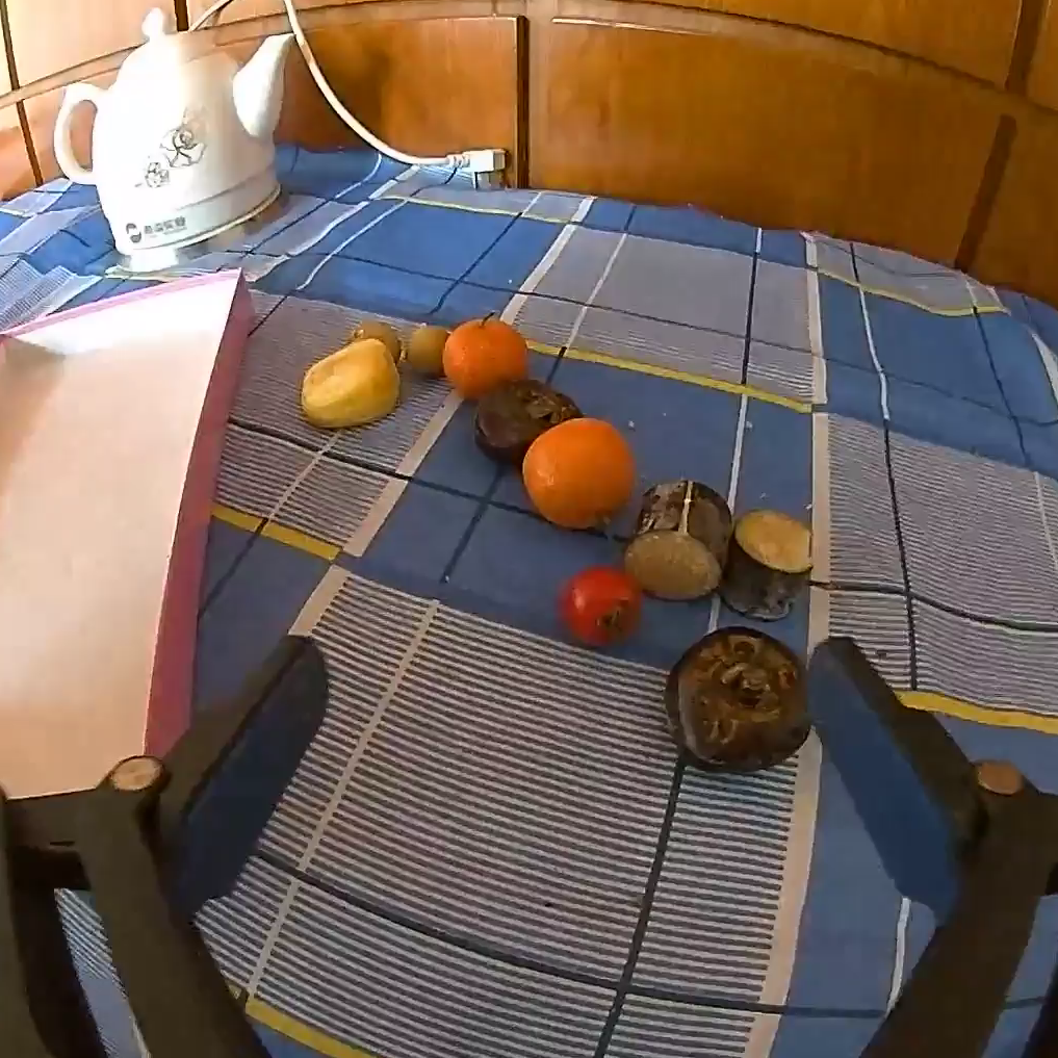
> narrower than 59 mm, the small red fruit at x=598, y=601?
Yep.
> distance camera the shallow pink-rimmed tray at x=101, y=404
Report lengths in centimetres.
27.6
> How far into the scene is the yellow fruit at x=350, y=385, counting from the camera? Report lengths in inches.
10.5
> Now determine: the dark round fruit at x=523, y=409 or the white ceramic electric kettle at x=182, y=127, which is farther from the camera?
white ceramic electric kettle
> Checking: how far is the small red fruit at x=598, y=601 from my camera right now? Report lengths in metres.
0.197
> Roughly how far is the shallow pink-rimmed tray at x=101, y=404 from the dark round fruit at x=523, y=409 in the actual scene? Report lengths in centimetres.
23.2
